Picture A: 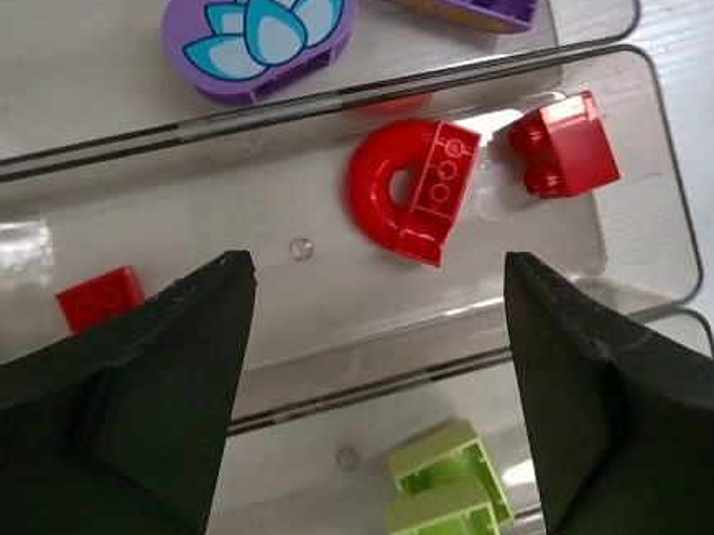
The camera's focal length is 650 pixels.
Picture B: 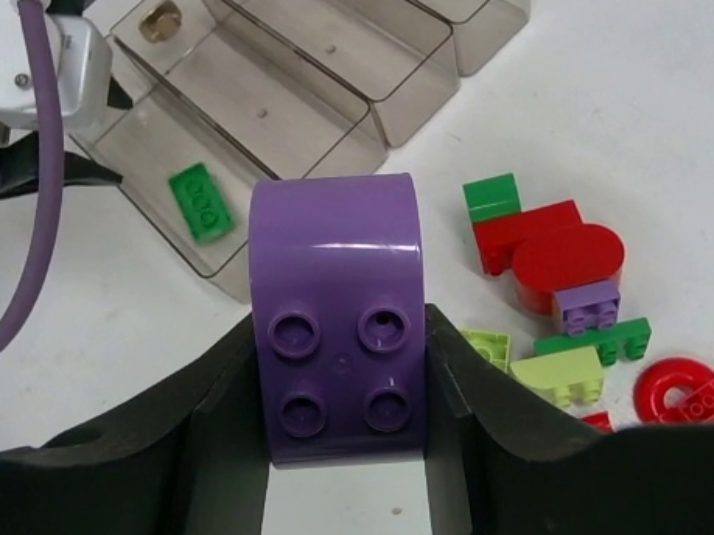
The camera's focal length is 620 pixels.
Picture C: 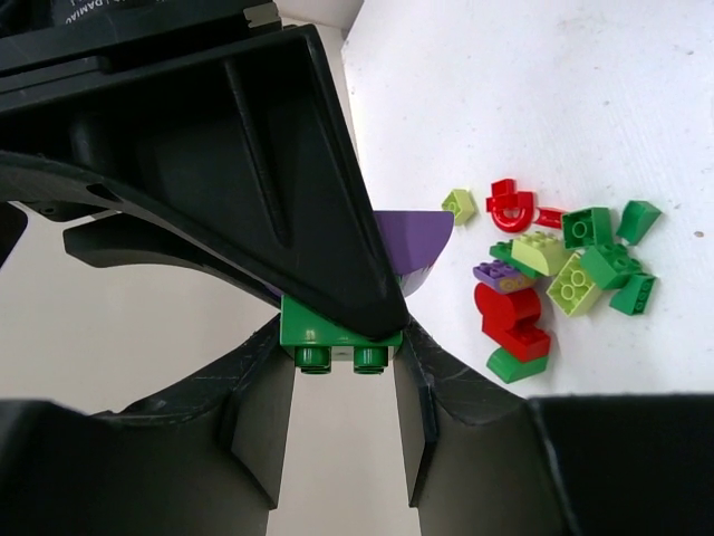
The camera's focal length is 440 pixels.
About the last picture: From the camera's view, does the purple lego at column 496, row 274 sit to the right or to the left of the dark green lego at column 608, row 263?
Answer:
Left
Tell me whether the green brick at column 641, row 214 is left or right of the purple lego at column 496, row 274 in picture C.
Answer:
Right
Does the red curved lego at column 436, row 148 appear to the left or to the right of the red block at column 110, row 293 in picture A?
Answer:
Right
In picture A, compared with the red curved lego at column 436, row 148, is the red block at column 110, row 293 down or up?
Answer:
Down
